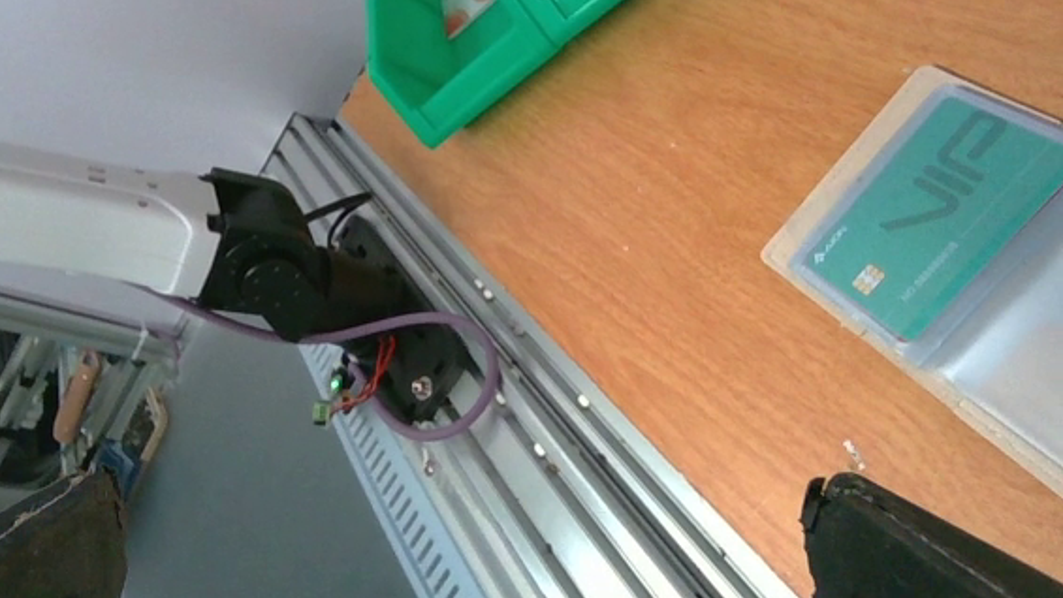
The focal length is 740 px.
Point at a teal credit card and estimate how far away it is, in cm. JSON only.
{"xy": [971, 170], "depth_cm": 27.3}
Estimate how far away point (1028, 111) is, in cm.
27.1
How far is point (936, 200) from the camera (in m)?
0.280
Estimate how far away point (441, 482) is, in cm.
44.1
